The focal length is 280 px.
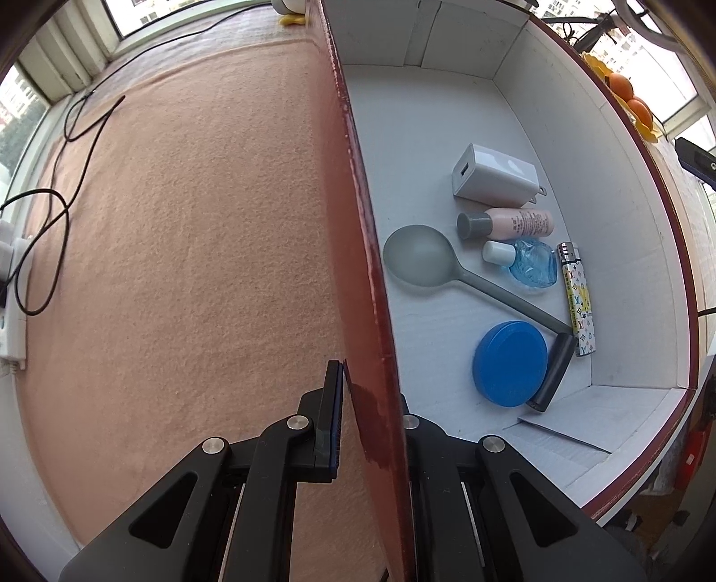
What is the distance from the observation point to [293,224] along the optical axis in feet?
0.49

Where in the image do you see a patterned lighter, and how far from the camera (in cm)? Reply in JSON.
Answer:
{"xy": [577, 300], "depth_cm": 14.3}

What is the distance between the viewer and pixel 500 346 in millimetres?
133

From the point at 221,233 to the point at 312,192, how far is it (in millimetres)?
59

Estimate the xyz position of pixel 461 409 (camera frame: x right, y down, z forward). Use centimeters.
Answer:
(6.2, 6.4, 13.9)

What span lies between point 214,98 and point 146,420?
24.8cm

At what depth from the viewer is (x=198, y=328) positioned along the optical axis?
13.6cm

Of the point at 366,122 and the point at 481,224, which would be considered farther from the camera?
the point at 366,122

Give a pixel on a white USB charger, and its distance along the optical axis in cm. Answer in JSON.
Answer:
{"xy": [497, 177], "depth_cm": 12.9}

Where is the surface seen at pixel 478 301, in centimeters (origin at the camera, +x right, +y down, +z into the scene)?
(7.4, 0.2, 15.0)

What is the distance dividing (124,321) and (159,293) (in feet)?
0.12

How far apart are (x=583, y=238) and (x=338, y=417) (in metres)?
0.21

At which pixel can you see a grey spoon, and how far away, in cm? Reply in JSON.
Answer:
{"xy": [430, 269], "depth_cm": 15.0}

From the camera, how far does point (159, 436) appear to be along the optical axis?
0.12m

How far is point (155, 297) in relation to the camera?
13.7cm

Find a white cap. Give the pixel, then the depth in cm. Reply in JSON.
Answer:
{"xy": [499, 254], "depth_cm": 14.1}

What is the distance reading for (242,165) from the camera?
154 mm

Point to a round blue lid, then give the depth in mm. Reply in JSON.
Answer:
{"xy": [510, 365], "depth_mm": 131}

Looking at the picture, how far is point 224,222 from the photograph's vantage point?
147 mm

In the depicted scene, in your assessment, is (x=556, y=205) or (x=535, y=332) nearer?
(x=535, y=332)

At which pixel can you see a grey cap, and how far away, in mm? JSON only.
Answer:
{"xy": [474, 225], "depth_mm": 142}

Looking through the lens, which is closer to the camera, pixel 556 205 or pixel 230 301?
pixel 230 301

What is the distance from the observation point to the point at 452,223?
0.514 ft
